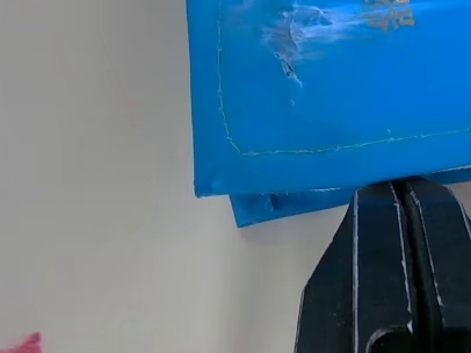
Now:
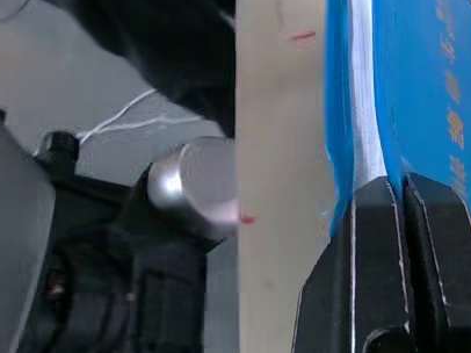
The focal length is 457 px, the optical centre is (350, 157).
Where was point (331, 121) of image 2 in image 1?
moved
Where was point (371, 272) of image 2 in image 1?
on the gripper
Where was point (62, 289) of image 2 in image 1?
out of view
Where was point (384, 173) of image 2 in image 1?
moved
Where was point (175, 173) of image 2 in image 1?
out of view
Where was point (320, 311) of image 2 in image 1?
on the gripper
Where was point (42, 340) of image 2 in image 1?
out of view
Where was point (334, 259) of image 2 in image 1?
on the gripper
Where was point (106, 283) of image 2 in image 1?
out of view
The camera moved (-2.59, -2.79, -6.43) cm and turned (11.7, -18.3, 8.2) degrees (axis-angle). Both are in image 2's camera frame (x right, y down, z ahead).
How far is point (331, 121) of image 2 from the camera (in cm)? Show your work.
In image 1: it moved, so can't triangulate
Depth by eye ~ 11.9 cm
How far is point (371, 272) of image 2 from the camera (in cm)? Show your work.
In image 1: it moves with the camera, so can't triangulate
Depth by eye ~ 6.3 cm
